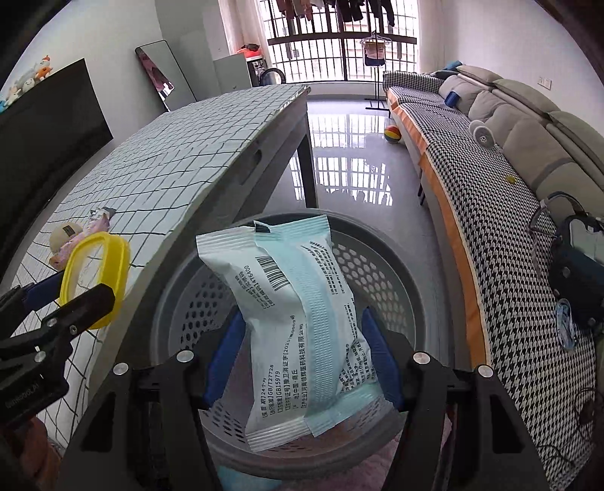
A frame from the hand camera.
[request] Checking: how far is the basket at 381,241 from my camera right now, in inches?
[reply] Its depth is about 8.6 in.
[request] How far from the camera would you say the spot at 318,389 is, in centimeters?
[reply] Close to 8.5 cm.
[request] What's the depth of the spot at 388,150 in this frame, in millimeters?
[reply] Roughly 1777 mm from the viewpoint.
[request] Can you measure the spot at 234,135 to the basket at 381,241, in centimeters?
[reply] It's about 35.5 cm.
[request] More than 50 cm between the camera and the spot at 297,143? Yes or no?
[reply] yes
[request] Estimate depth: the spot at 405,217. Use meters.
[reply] I'd estimate 1.246 m.
